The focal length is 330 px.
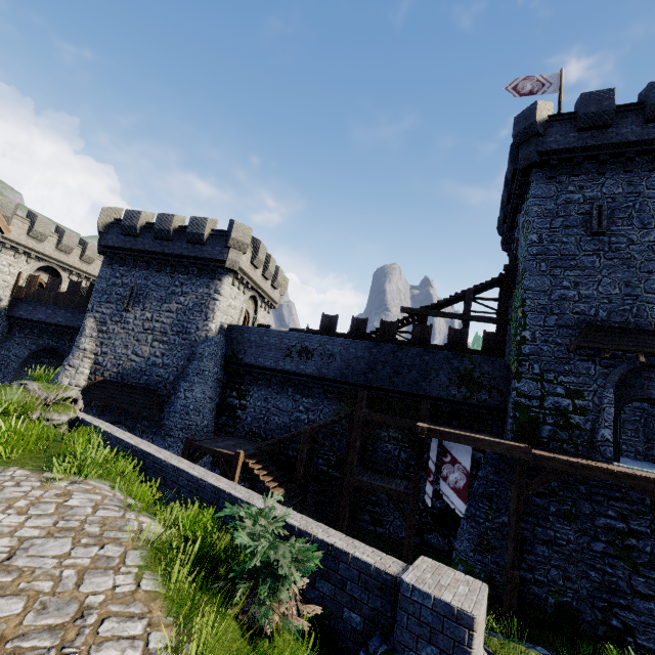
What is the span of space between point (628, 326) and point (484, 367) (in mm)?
6107

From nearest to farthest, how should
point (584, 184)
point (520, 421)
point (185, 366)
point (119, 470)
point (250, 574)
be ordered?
point (250, 574), point (119, 470), point (520, 421), point (584, 184), point (185, 366)

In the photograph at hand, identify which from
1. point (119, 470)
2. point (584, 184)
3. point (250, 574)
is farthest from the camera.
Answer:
point (584, 184)

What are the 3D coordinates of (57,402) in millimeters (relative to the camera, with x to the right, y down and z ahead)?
(-9167, 2557, 11133)

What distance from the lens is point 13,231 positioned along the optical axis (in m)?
26.4

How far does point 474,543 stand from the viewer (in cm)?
1319

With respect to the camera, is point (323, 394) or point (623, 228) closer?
point (623, 228)

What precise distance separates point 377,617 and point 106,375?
906 inches

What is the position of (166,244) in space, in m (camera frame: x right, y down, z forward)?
(-11.17, -5.78, 22.69)

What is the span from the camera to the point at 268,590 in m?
4.18

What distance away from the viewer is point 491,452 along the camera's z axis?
14523mm

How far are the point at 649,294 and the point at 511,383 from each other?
21.7ft

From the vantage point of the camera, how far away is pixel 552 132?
1659 centimetres

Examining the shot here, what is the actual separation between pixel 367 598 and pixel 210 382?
1790 cm

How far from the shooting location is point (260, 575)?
431 centimetres

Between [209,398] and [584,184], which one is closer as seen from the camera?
[584,184]

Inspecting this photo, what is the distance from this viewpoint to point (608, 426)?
13312mm

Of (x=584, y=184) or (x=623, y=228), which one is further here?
(x=584, y=184)

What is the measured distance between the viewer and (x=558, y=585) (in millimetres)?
12125

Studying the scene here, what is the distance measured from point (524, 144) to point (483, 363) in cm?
1175

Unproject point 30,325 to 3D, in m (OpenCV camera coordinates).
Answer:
(-24.37, -0.13, 26.84)

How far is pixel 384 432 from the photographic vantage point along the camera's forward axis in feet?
61.8

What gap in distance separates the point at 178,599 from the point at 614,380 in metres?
17.0
